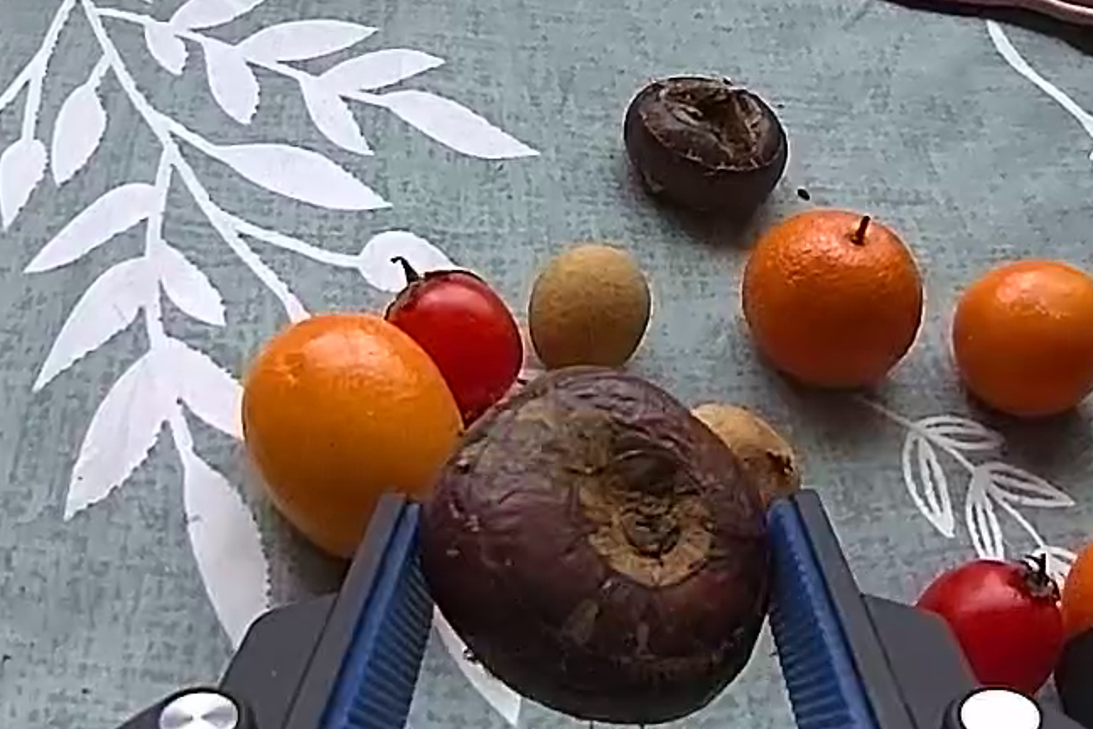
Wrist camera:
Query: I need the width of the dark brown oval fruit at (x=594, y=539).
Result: 4.0 centimetres.
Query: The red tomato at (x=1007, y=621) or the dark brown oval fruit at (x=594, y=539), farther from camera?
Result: The red tomato.
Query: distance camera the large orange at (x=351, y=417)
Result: 16.4 centimetres.
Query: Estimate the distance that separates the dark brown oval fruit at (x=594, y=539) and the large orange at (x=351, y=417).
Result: 6.9 centimetres.
